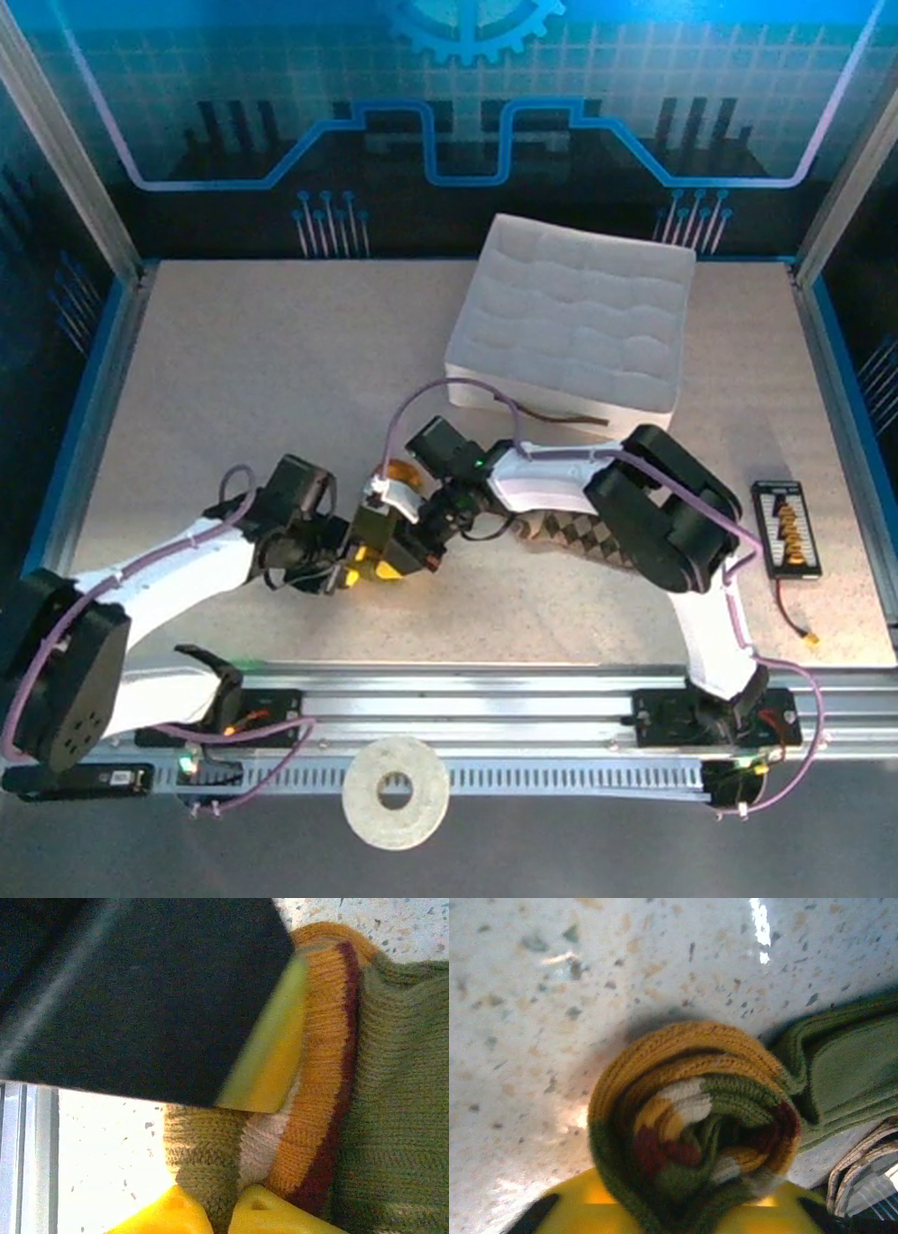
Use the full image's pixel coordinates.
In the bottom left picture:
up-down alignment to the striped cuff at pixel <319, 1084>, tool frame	Up by 1.2 in
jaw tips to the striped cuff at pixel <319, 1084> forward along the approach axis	0.5 in
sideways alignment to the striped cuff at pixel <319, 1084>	Right by 0.9 in
